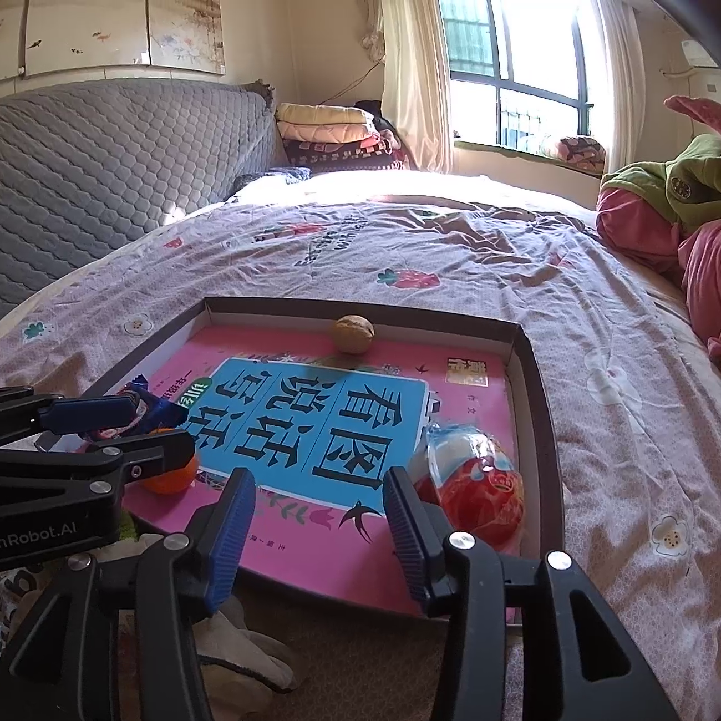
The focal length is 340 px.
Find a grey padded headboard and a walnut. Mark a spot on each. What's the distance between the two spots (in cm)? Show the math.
Grey padded headboard: at (80, 168), depth ≈ 56.4 cm
Walnut: at (351, 334), depth ≈ 26.5 cm
Difference across the image ≈ 82.0 cm
Depth difference = 56.4 - 26.5 = 29.9 cm
Distance = √(difference across the image² + depth difference²) = √(82.0² + 29.9²) = 87.3 cm
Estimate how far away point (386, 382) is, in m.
0.243
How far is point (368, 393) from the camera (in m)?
0.234
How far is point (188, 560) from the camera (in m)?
0.070
